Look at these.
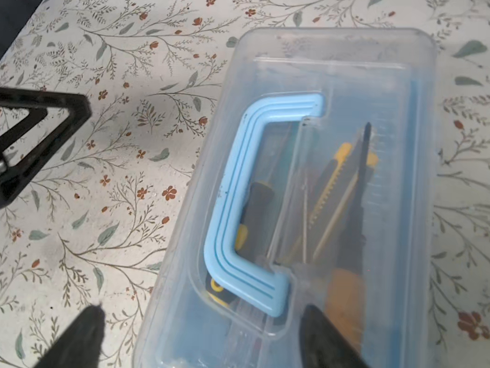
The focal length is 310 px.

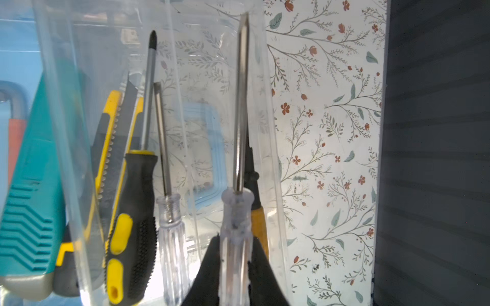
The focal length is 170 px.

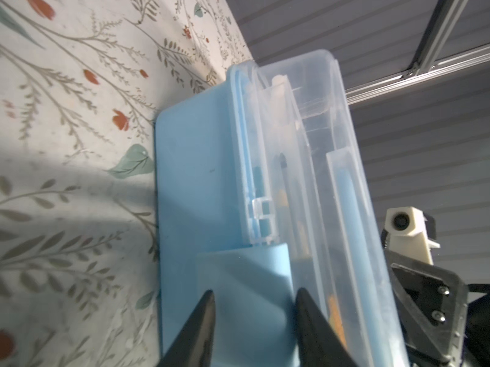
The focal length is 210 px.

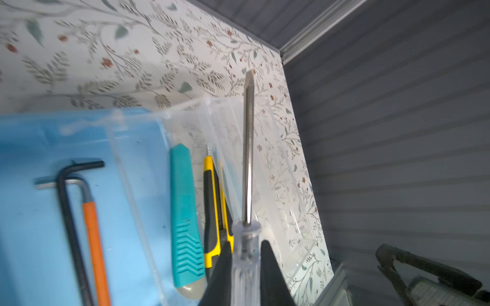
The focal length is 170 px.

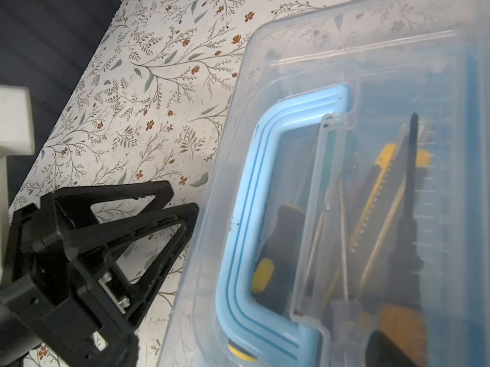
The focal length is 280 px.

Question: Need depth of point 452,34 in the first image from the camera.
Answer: Around 0.357 m.

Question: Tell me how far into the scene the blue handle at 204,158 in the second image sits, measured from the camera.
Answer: Around 0.235 m.

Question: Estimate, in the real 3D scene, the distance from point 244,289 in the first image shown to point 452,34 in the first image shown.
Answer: Around 0.347 m.

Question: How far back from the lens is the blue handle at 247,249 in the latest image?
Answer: Around 0.141 m.

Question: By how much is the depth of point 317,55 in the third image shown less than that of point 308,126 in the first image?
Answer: 0.100 m.

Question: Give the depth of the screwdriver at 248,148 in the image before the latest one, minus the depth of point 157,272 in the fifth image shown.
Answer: -0.089 m.

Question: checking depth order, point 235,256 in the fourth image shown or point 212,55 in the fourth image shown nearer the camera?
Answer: Point 235,256 in the fourth image shown.

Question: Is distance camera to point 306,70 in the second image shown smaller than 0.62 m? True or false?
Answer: True.

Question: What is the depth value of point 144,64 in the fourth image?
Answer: Around 0.287 m.

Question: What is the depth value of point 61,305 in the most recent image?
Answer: Around 0.136 m.

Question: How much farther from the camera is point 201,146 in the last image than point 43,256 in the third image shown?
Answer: 0.273 m.

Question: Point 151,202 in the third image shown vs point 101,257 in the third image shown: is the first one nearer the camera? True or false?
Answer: False.

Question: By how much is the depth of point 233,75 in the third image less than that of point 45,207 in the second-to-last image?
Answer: 0.065 m.

